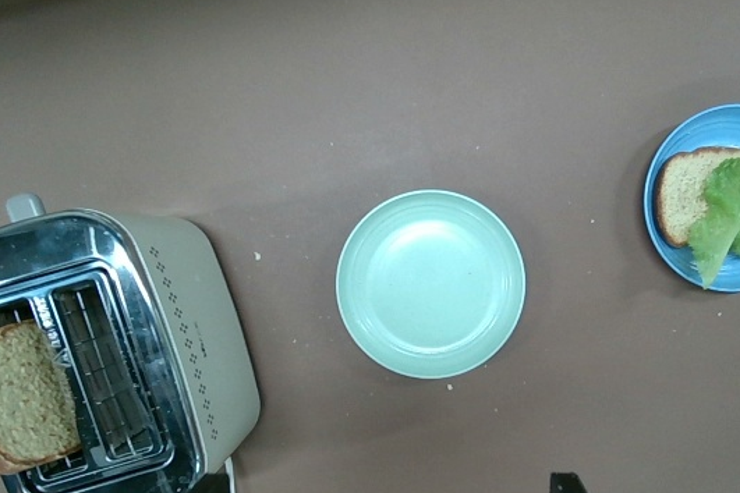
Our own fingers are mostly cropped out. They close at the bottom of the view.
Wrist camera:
> What is the toaster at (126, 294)'s position relative to the fingertips, in the tool frame, in inches?
left by 8.5 inches, up by 1.2 inches and forward by 9.6 inches
> Move the jaws to point at the plate at (429, 277): how far each way, in inches?
right by 0.5 inches and up by 1.1 inches
> Does reaching the bread slice at (27, 428) mean moving the hand left or right?
left
> what is distance of the bread slice at (27, 428) to the camera
Give it in inches.
15.4 inches
> gripper pushed 9 inches where it points... still short of the plate at (429, 277)? (yes/no)
yes
